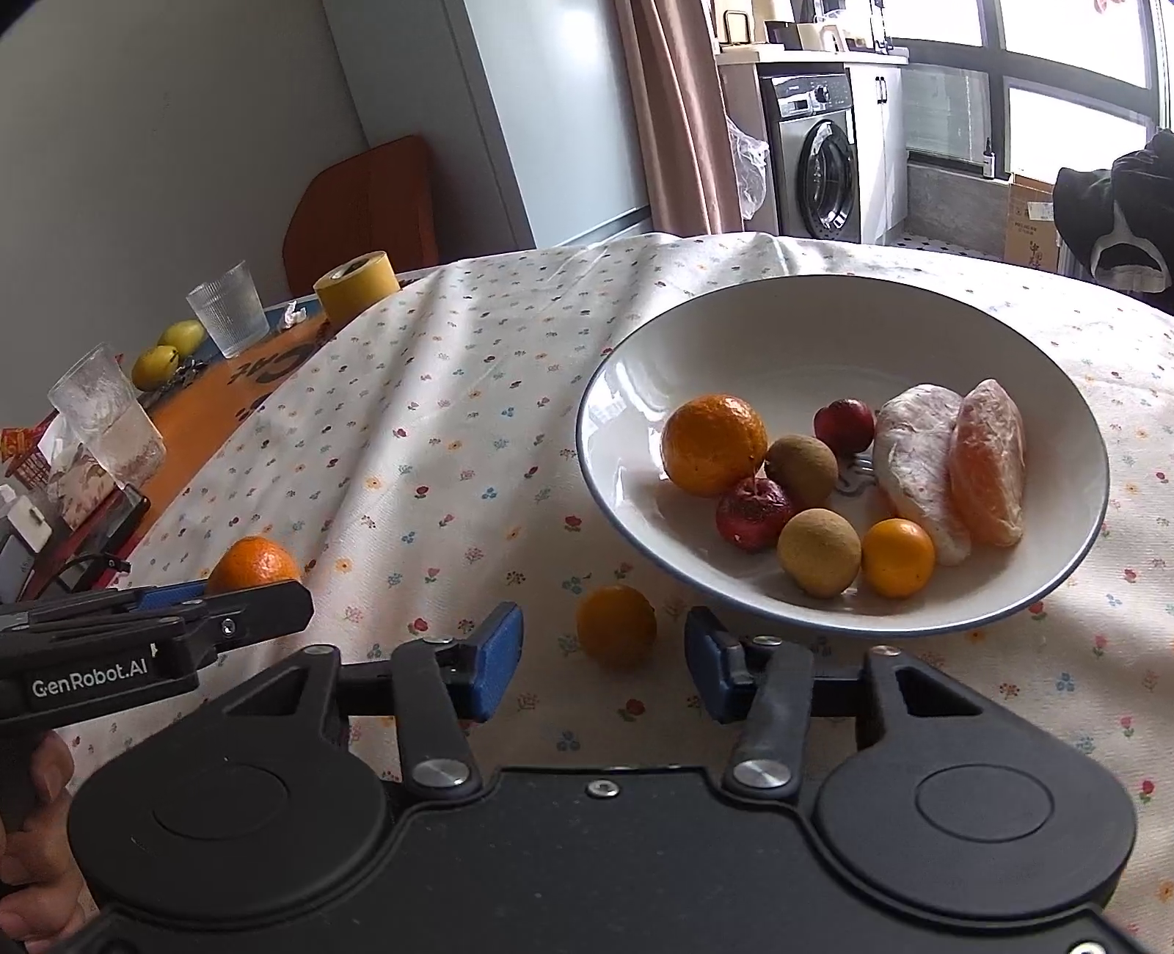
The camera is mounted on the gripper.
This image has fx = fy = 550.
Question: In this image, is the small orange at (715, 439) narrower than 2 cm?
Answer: no

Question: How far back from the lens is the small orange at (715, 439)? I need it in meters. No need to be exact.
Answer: 0.18 m

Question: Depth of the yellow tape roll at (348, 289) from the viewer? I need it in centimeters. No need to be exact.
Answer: 45 cm

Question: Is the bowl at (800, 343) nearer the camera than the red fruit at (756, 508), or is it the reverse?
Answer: the red fruit

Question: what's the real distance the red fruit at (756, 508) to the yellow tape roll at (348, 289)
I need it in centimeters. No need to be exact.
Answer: 44 cm

